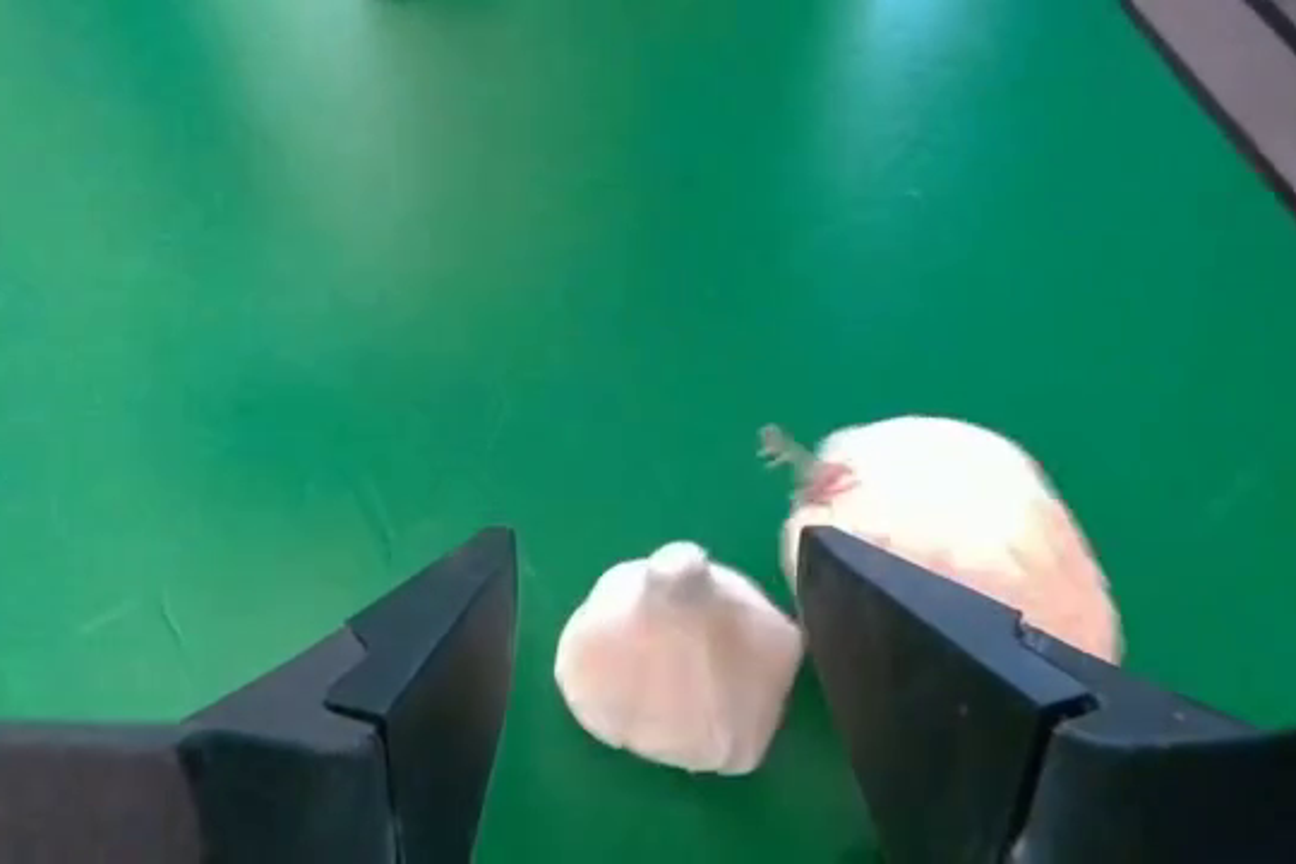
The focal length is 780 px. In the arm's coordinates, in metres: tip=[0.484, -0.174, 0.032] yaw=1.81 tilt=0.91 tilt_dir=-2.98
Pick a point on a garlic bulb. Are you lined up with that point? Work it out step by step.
Garlic bulb: at (673, 685)
Spot straight below the gripper: (661, 577)
Offset right in the image ~ 0.003 m
Offset up in the image ~ -0.011 m
Image right, in the arm's axes = (cos(yaw), sin(yaw)) = (cos(1.81), sin(1.81)) = (-0.237, 0.972)
Image up, in the arm's axes = (-sin(yaw), cos(yaw)) = (-0.972, -0.237)
Move = offset right * image right + offset up * image up = 0.003 * (-0.237, 0.972) + (-0.011) * (-0.972, -0.237) = (0.010, 0.006) m
New position = tip + move = (0.484, -0.174) + (0.010, 0.006) = (0.494, -0.168) m
Distance to move = sqrt(0.010**2 + 0.006**2) = 0.012 m
Lined up (within 0.02 m)? 0.012 < 0.02, so yes
